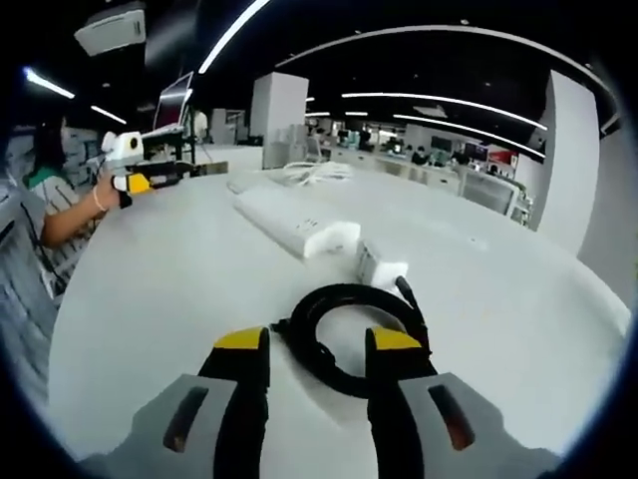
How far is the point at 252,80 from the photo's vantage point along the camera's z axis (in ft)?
13.394

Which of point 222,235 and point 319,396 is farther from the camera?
point 222,235

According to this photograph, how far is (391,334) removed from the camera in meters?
0.091

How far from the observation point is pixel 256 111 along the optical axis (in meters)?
4.141

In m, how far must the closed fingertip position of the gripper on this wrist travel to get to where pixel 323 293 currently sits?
0.031

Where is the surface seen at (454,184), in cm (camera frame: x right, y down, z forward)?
(143.0, -57.0, 181.9)

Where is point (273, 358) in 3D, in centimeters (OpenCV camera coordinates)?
(-2.9, 7.9, 12.1)

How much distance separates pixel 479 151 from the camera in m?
3.314

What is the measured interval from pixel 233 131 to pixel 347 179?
202.42 inches

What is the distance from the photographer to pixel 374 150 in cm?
394.5

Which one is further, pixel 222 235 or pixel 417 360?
pixel 222 235

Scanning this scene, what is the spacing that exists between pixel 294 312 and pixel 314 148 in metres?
3.627

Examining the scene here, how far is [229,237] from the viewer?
26.2 centimetres

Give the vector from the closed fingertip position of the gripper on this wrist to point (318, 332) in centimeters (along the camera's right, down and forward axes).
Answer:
(-1.0, 1.4, 1.8)

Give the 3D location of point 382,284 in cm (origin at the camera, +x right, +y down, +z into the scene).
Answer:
(5.6, 4.0, 17.3)

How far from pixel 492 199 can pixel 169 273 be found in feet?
5.297

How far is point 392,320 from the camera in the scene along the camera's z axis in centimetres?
15.9

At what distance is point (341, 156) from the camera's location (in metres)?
2.878

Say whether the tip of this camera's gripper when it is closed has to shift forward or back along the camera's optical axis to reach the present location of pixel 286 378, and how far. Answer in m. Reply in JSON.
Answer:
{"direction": "back", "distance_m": 0.019}

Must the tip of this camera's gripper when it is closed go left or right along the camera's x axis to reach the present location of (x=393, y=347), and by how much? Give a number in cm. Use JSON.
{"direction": "right", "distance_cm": 2.3}

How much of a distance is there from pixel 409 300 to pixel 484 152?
5126 millimetres

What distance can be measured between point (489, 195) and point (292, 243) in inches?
57.83

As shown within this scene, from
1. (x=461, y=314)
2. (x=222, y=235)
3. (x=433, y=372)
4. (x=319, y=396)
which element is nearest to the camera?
(x=433, y=372)

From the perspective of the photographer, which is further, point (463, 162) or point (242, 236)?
point (463, 162)

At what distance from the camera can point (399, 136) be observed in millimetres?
4781

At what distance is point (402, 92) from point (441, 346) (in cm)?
546.2

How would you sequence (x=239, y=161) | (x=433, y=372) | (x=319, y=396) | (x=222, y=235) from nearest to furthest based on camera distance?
(x=433, y=372)
(x=319, y=396)
(x=222, y=235)
(x=239, y=161)
